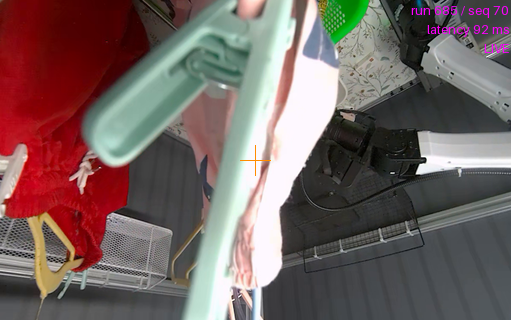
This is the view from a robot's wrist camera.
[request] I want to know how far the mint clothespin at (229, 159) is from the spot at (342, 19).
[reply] 623 millimetres
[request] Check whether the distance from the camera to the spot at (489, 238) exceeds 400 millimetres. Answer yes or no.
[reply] yes
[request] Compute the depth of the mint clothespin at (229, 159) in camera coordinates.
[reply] 62 millimetres
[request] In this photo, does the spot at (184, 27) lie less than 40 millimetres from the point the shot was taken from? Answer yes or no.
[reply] no
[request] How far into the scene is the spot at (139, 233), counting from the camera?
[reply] 687 millimetres
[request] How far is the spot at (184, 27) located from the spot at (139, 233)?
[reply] 694 millimetres
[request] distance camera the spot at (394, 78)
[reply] 839 millimetres
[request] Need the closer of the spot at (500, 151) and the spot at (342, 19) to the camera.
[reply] the spot at (500, 151)
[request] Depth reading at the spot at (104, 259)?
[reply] 617 millimetres
